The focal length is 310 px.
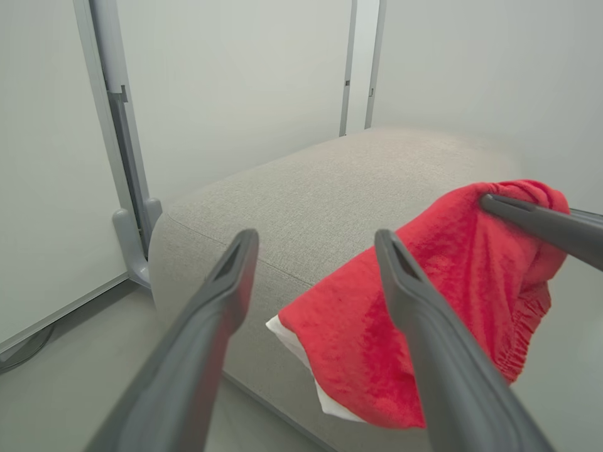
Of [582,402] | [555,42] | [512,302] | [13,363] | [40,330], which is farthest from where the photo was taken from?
[555,42]

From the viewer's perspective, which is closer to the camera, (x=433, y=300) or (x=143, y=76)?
(x=433, y=300)

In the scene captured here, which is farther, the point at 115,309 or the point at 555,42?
the point at 555,42

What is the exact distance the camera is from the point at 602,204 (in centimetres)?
103.4

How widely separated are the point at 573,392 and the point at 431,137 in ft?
2.241

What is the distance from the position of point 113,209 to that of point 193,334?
29.36 inches

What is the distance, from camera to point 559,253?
0.155 meters

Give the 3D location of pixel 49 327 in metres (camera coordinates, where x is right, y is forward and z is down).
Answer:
(-0.559, 0.705, 0.226)

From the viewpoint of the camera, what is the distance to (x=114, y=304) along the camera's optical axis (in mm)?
790

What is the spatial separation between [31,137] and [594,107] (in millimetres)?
1532

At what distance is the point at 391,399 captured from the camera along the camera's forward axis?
6.88 inches

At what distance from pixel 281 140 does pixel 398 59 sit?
62.5cm

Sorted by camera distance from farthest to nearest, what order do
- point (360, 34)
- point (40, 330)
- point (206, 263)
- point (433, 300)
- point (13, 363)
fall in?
1. point (360, 34)
2. point (40, 330)
3. point (13, 363)
4. point (206, 263)
5. point (433, 300)

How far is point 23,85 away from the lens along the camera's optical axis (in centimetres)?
50.5

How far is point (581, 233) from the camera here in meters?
0.137

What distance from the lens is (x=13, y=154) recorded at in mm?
523

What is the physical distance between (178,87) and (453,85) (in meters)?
1.000

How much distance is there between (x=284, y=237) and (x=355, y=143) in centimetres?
48.0

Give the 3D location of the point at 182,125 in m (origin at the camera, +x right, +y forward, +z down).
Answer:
(-0.297, 0.779, -0.253)

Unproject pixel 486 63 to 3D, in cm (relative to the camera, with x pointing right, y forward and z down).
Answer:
(67.9, 103.4, -60.1)

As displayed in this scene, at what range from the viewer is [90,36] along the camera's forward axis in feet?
1.846

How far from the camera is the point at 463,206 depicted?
0.582 feet

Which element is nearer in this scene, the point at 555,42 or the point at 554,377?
the point at 554,377
